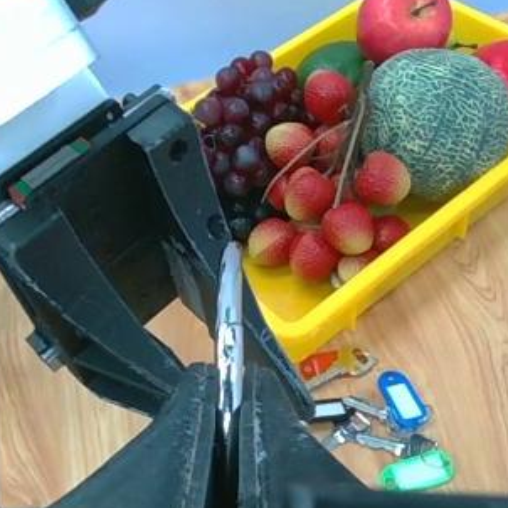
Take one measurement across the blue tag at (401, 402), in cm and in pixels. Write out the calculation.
Physical size ≈ 4.5 cm
Edge pixels: (381, 373), (418, 426)
Size in the image = √((418 − 381)² + (426 − 373)²) = 65 px
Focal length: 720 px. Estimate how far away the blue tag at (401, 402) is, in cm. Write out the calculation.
Distance from the camera = focal length × physical size / size in the image = 720 × 4.5 / 65 = 49.8 cm
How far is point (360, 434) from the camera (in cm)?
48.7
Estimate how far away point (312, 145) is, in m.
0.509
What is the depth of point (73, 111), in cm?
22.9
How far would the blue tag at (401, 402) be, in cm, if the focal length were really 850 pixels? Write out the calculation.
Distance from the camera = focal length × physical size / size in the image = 850 × 4.5 / 65 = 58.8 cm
